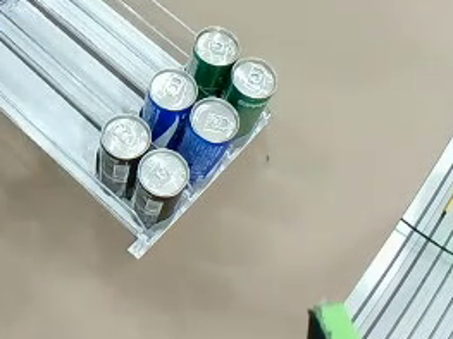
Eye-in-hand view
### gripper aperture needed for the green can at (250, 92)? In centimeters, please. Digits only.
4.4

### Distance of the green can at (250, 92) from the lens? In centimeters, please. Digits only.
64.8

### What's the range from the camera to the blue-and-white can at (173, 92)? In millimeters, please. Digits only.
637

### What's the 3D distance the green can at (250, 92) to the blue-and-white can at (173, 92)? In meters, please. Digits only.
0.083

